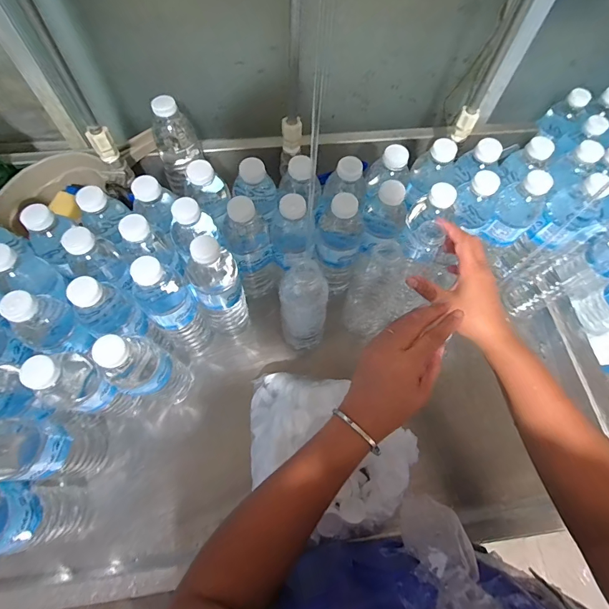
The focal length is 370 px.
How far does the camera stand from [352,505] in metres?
0.450

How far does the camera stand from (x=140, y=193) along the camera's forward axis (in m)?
0.433

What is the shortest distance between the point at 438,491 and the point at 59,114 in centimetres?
89.0

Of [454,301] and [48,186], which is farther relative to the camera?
[48,186]

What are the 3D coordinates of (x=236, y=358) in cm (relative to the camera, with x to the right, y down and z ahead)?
(-10.7, 8.5, 57.6)

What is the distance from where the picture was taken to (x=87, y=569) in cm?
44.9

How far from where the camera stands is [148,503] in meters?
0.480

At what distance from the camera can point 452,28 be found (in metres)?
0.558

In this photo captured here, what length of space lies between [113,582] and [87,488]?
114 millimetres

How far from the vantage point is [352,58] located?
1.918 feet

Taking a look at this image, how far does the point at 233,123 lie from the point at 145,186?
0.947 ft

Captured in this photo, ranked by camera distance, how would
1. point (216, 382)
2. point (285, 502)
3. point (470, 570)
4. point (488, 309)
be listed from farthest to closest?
1. point (216, 382)
2. point (488, 309)
3. point (285, 502)
4. point (470, 570)

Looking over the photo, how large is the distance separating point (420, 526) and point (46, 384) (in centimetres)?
35.3

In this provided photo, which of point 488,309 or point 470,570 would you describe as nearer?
point 470,570

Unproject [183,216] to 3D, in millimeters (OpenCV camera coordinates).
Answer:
(-137, -100, 416)

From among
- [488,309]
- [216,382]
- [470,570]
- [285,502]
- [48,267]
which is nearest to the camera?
[470,570]

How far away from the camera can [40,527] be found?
0.401 meters

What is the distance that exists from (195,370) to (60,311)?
7.71 inches

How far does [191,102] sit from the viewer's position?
2.068ft

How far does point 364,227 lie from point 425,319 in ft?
0.630

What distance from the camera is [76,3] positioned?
1.665 feet

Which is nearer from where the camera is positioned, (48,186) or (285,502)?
(285,502)

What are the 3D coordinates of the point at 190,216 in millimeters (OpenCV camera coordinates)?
(-131, -100, 419)
